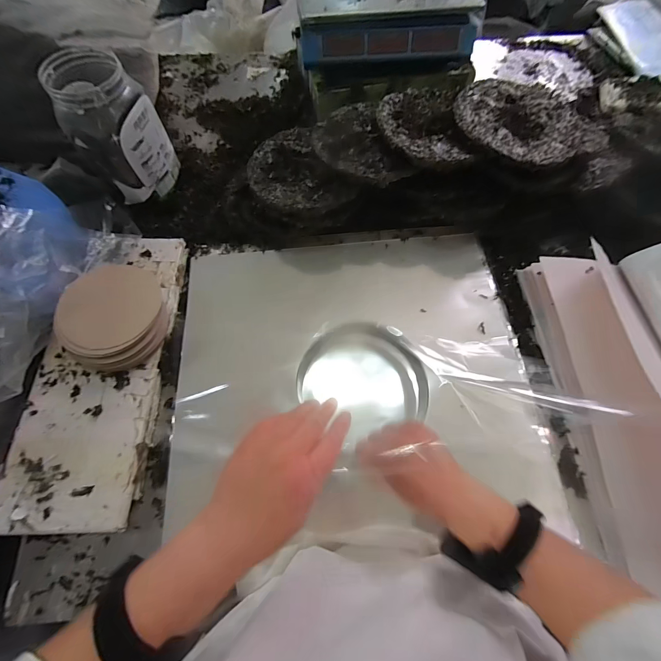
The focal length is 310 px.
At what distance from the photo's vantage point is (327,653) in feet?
0.74

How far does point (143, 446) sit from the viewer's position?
1.414 feet

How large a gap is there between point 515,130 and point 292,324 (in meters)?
0.46

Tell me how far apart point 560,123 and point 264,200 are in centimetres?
49.5

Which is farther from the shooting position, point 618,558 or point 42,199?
point 42,199

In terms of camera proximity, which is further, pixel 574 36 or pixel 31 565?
pixel 574 36

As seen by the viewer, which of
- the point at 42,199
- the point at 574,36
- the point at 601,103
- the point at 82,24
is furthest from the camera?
the point at 574,36

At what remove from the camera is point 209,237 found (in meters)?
0.57

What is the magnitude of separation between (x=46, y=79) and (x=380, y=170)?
493 millimetres

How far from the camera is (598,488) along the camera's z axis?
422mm

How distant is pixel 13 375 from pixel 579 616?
2.117 ft

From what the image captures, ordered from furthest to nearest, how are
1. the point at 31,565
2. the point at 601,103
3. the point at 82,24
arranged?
the point at 601,103 > the point at 82,24 > the point at 31,565

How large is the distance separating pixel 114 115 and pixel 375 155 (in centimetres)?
40.3

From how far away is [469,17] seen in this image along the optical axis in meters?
0.59

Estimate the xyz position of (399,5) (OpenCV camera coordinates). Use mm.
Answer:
(127, -602, 571)

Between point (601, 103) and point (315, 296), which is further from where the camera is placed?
point (601, 103)

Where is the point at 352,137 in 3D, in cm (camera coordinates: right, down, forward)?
(3.5, -30.6, 49.0)

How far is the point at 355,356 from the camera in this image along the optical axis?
45.8 cm

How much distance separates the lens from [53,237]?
1.453 ft

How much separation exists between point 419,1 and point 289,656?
0.94 metres

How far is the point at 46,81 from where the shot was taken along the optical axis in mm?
436

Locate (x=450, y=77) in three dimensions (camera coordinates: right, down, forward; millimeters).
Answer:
(265, -556, 679)

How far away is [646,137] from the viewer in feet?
1.84
